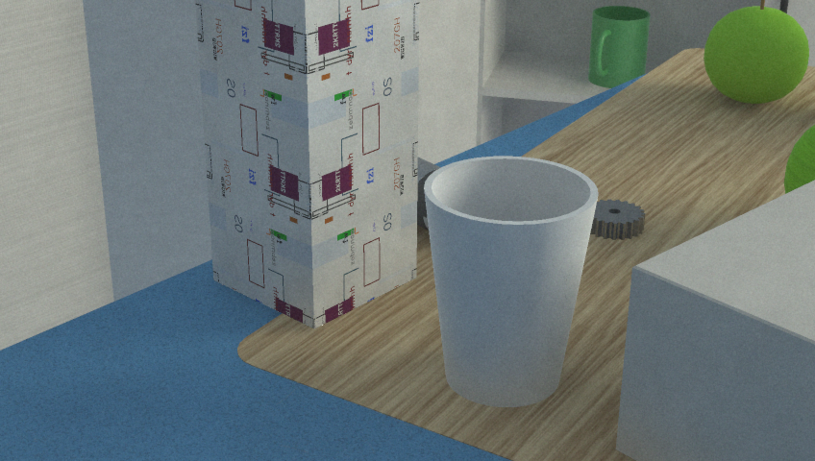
Depth to the surface at (440, 153), please.
Answer:
79 inches
Give the depth of the gear located at (617, 220) relative to the camera.
Answer:
26 inches
What depth would a depth sensor at the camera report for the cup located at (507, 272)?
Answer:
19 inches
between the surface at (590, 74) and the surface at (397, 258) which is further from camera
Answer:
the surface at (590, 74)
The surface at (791, 381) nearer to the lens than the surface at (521, 366)? Reply YES or NO.
Answer:
YES
Compute the depth of the surface at (604, 234) in camera coordinates.
Answer:
26 inches
camera to the surface at (566, 132) distance pls
Answer:
32 inches
